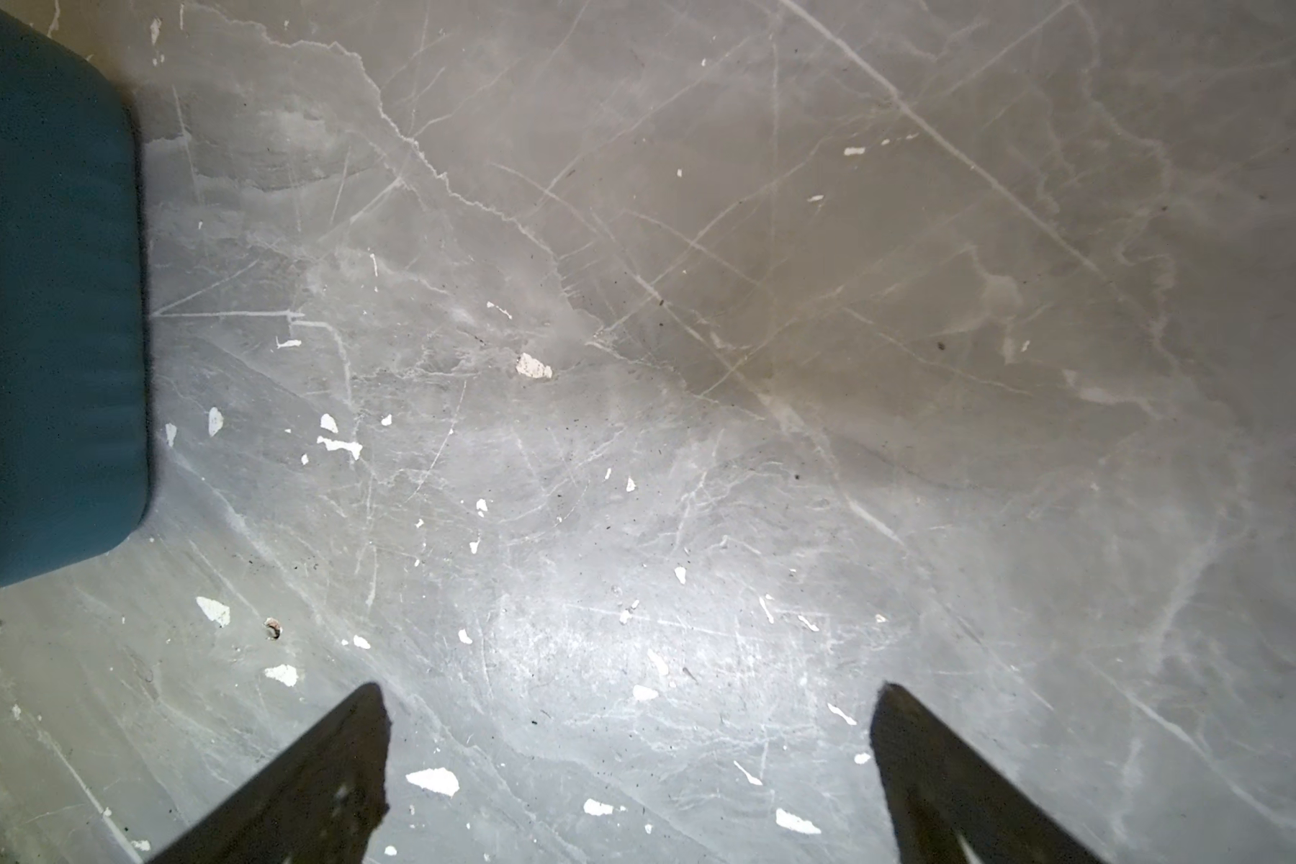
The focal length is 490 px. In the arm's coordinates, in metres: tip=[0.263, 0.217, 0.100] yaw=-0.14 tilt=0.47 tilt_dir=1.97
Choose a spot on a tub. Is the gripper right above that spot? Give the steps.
Tub: at (55, 315)
Where the gripper would land: (683, 560)
Offset right in the image ≈ -0.254 m
Offset up in the image ≈ 0.086 m
Image right, in the arm's axes = (cos(yaw), sin(yaw)) = (cos(-0.14), sin(-0.14)) = (0.990, -0.140)
Image up, in the arm's axes = (-sin(yaw), cos(yaw)) = (0.140, 0.990)
Move = offset right * image right + offset up * image up = -0.254 * (0.990, -0.140) + 0.086 * (0.140, 0.990) = (-0.239, 0.121) m
Target = tip + move = (0.263, 0.217) + (-0.239, 0.121) = (0.024, 0.338) m
Length of the move = sqrt((-0.239)^2 + 0.121^2) = 0.268 m
Lined up (within 0.02 m)? 0.268 >= 0.02, so no
